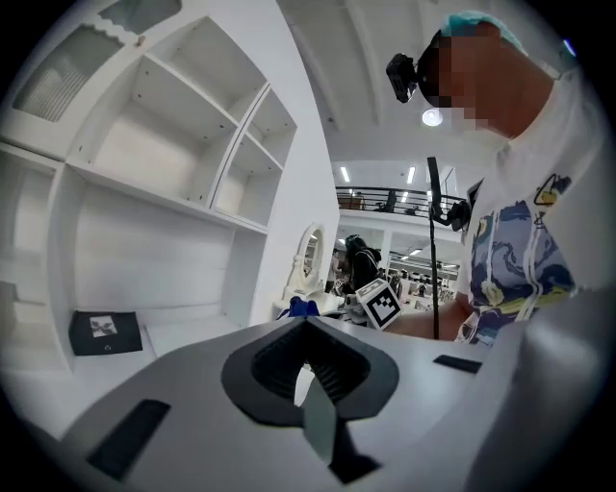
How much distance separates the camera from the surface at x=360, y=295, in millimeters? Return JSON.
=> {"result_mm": 263}
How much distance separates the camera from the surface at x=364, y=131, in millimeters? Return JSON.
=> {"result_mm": 3872}
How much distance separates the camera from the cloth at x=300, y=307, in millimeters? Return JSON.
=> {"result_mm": 242}
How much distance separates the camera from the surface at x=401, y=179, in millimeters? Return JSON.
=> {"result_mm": 4400}
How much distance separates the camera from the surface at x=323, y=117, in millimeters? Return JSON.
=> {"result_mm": 3809}
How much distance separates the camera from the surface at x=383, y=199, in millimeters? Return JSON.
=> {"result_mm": 4449}
